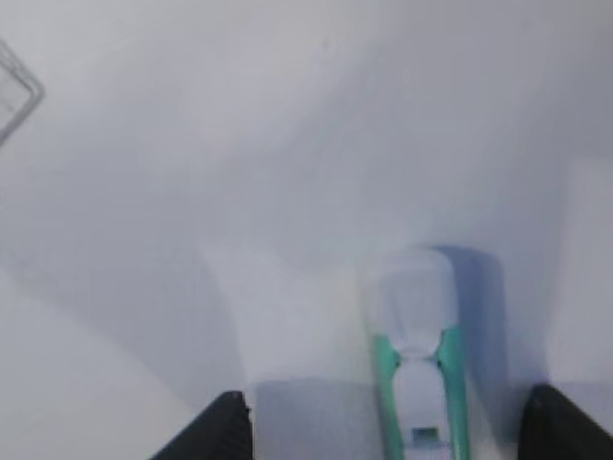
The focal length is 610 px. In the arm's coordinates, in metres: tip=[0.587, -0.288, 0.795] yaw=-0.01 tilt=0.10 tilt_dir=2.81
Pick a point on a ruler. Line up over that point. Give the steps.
Ruler: pixel (3, 94)
Spot straight below the gripper: (381, 407)
Offset right in the image ≈ -0.067 m
Offset up in the image ≈ 0.057 m
Image right, in the arm's axes = (cos(yaw), sin(yaw)) = (cos(-0.01), sin(-0.01)) = (1.000, -0.010)
Image up, in the arm's axes = (-sin(yaw), cos(yaw)) = (0.010, 1.000)
Move = offset right * image right + offset up * image up = -0.067 * (1.000, -0.010) + 0.057 * (0.010, 1.000) = (-0.066, 0.058) m
New position = tip + move = (0.587, -0.288) + (-0.066, 0.058) = (0.521, -0.230) m
Length of the move = sqrt((-0.066)^2 + 0.058^2) = 0.088 m
Lined up to begin with (within 0.02 m)? 0.088 >= 0.02, so no
